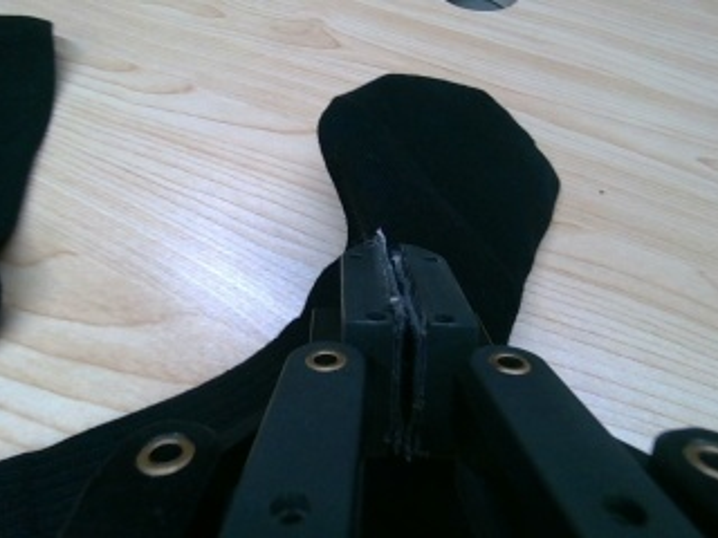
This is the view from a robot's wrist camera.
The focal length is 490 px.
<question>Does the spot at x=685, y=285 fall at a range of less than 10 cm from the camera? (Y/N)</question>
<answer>N</answer>
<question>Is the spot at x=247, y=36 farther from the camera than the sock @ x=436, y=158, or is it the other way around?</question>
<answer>the spot at x=247, y=36</answer>
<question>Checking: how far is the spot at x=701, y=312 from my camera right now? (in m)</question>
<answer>0.169 m</answer>
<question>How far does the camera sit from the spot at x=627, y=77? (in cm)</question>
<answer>23.9 cm</answer>
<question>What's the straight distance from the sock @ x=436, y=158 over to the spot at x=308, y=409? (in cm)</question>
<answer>14.6 cm</answer>
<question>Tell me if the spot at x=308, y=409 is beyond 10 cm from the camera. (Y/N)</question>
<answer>N</answer>
